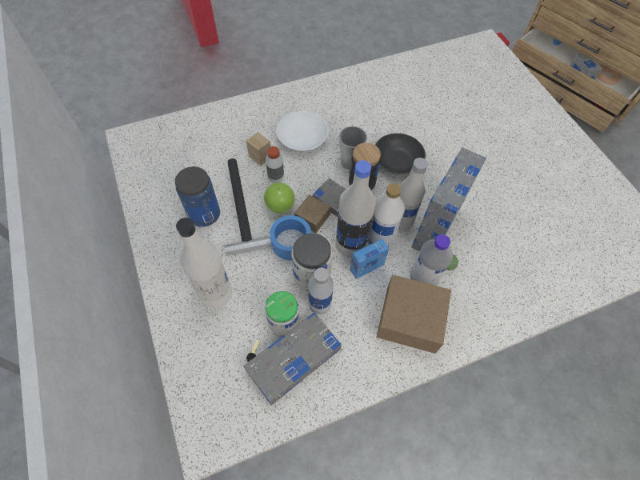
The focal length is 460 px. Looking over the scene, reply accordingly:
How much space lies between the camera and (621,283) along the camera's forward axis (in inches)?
42.68

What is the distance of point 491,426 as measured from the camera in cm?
154.5

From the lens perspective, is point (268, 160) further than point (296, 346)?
Yes

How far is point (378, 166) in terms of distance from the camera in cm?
111.8

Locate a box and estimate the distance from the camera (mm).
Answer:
(414, 314), 962 mm

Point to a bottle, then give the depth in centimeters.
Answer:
[355,212], 93.7 centimeters

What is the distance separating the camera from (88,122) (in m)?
2.19

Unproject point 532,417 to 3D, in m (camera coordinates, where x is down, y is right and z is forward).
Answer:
(0.608, 0.728, 1.563)

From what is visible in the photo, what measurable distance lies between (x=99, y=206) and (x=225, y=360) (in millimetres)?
564

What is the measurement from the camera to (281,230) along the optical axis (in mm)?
1127

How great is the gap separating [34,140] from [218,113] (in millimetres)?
555

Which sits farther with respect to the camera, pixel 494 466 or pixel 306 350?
pixel 494 466

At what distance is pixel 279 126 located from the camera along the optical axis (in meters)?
1.27

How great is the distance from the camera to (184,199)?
1034 millimetres

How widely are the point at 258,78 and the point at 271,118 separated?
1152mm

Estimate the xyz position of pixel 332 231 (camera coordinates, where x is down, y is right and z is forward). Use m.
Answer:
(-0.021, 0.031, 1.139)

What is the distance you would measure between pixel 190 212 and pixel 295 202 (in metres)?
0.27

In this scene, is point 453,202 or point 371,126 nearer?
point 453,202

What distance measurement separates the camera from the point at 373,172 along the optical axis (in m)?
1.13
